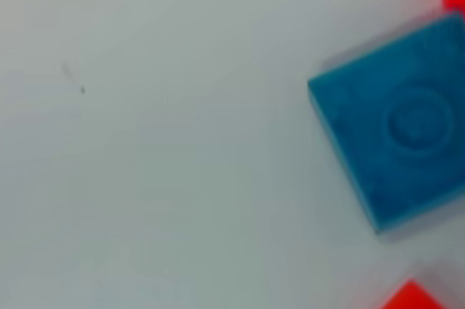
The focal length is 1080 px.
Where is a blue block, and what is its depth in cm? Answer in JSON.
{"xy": [419, 120], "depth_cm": 20.7}
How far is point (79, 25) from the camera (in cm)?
22.0
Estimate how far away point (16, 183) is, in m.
0.217
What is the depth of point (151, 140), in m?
0.216
